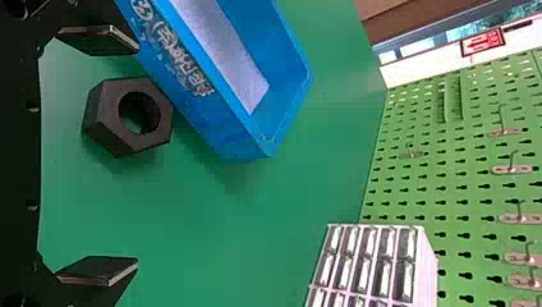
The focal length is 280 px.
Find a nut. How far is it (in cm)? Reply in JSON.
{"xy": [128, 113], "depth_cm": 36.0}
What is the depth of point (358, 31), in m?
1.090
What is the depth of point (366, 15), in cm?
248.8
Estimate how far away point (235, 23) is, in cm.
51.1
